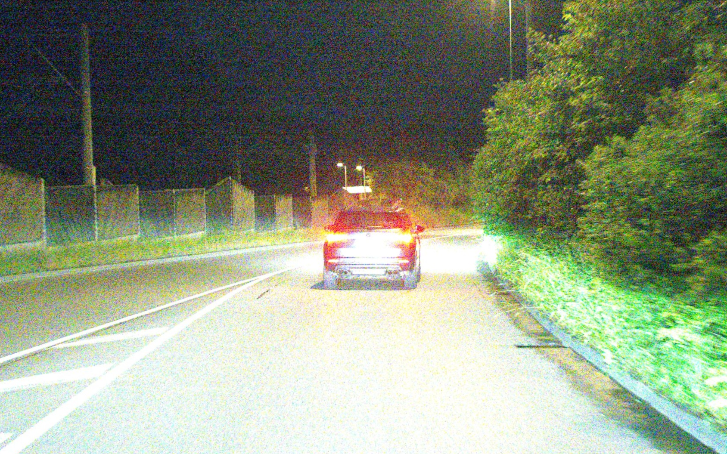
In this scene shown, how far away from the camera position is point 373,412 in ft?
37.3

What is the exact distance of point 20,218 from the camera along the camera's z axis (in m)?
34.0

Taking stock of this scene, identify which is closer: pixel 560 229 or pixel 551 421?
pixel 551 421

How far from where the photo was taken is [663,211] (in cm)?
1185

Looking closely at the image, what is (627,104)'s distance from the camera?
20227 millimetres

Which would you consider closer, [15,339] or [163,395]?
[163,395]

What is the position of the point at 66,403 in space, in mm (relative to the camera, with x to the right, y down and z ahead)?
(-2391, 1413, 11864)

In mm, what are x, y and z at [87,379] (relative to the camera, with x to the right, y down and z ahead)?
(-2538, 1396, 13528)

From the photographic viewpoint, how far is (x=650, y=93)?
19.2 meters

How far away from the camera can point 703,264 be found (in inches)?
440

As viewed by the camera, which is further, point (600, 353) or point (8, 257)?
point (8, 257)

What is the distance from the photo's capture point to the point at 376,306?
24.1 meters

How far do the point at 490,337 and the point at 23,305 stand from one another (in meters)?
9.37

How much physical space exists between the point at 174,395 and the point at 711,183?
185 inches

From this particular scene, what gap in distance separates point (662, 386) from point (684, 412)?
92 centimetres

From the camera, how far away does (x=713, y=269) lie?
435 inches

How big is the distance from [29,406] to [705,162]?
18.3 feet

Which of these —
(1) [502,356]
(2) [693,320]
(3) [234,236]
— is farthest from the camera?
(3) [234,236]

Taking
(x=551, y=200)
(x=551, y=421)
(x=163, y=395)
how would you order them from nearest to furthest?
(x=551, y=421) → (x=163, y=395) → (x=551, y=200)

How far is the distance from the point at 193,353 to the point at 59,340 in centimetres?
239

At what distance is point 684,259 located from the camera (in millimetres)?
11297

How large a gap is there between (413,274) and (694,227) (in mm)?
15732

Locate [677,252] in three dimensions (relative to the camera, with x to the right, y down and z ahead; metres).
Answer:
(2.42, 0.20, 11.37)
